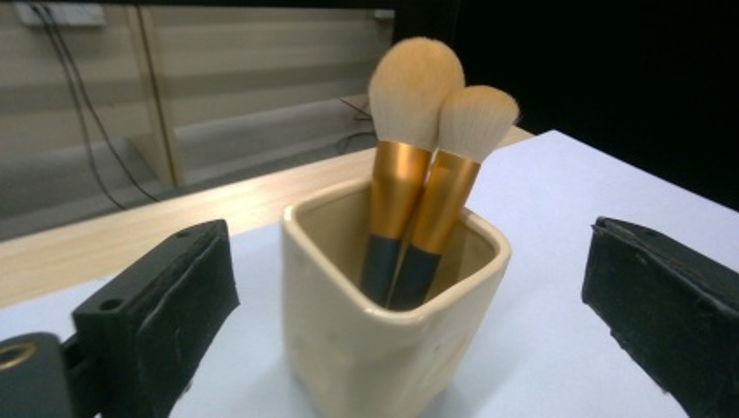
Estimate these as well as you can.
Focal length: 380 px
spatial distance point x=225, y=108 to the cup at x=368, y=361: 1410 millimeters
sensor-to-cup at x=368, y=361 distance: 142 millimeters
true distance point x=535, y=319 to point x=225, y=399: 213 millimeters
